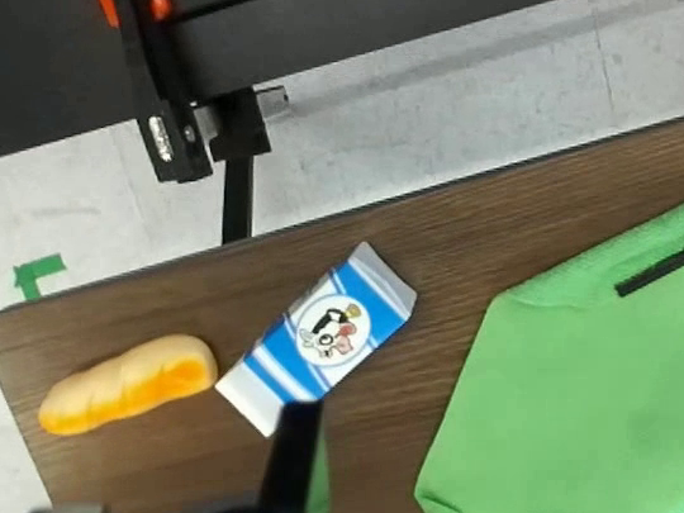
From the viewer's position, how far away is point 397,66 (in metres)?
1.13

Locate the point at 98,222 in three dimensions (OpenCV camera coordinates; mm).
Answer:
(-315, -42, 1255)

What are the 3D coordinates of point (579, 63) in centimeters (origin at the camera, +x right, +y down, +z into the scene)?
(27.6, -22.3, 107.8)

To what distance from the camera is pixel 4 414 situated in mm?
1347

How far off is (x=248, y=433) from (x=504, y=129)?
693mm

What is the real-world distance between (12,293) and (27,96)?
89.4 centimetres

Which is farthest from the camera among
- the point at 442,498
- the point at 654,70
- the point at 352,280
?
the point at 654,70

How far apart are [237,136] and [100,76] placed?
0.252ft

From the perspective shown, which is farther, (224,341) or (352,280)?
(224,341)

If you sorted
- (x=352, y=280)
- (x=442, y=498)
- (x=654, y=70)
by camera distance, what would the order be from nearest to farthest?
(x=352, y=280) < (x=442, y=498) < (x=654, y=70)

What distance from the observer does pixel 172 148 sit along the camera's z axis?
422 millimetres

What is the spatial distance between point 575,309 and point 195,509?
0.807 ft

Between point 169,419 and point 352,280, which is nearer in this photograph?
point 352,280

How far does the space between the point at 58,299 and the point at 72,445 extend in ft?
0.28

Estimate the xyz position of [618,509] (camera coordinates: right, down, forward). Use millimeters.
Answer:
(145, 133, 470)

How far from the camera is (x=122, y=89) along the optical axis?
45.3 cm

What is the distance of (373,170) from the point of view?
1.15m

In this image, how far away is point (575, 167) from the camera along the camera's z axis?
1.463 ft

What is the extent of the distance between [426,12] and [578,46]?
0.71m

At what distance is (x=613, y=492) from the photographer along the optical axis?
18.48 inches

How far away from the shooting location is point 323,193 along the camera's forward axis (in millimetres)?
1171

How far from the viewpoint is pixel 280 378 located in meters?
0.47
